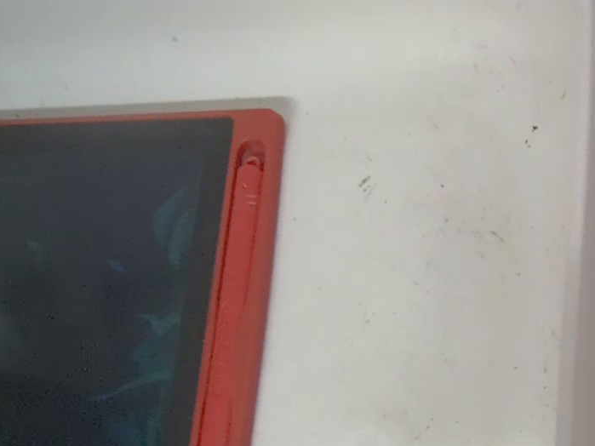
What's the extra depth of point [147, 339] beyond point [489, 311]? approximately 33 mm
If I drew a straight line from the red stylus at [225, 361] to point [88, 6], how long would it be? approximately 94 mm
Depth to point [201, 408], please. approximately 171 mm
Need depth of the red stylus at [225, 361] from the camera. approximately 171 mm
